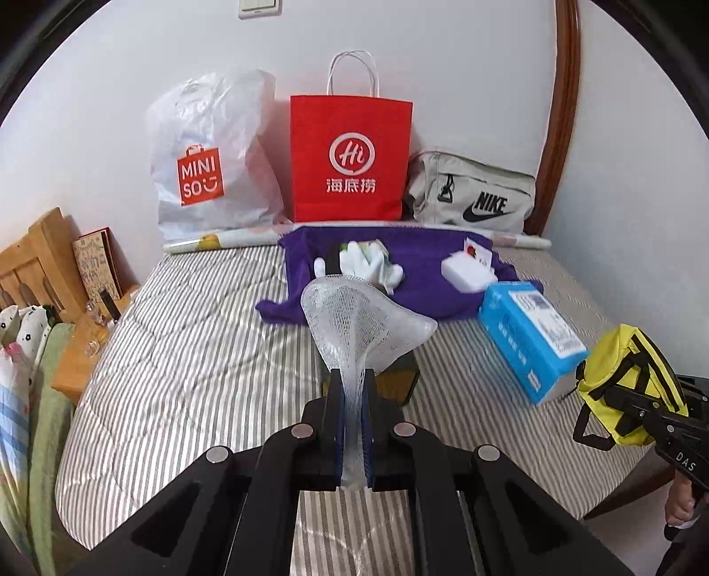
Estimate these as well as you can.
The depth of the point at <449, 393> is twenty-six centimetres.
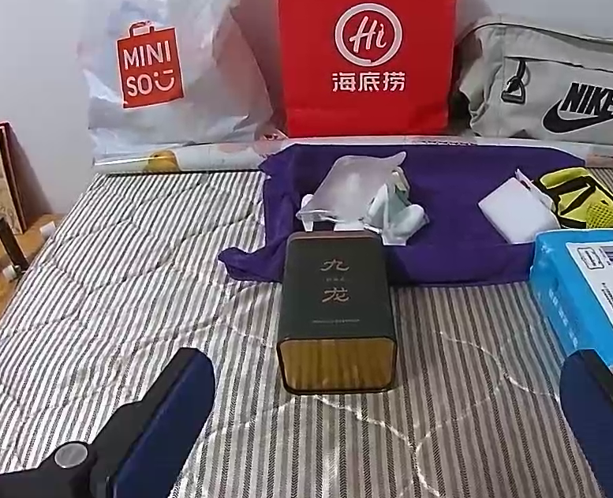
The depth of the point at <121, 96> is fifty-seven centimetres.
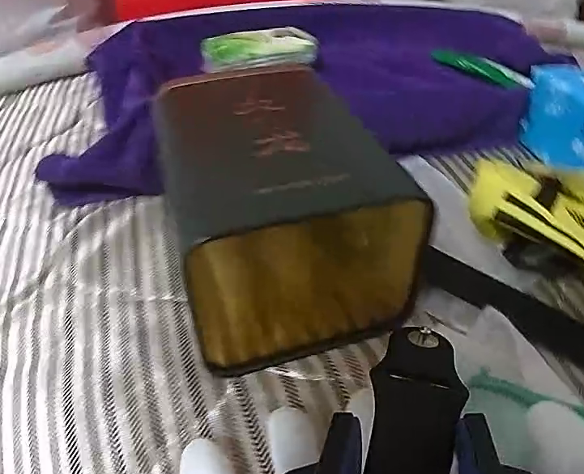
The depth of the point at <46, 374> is seventeen centimetres.
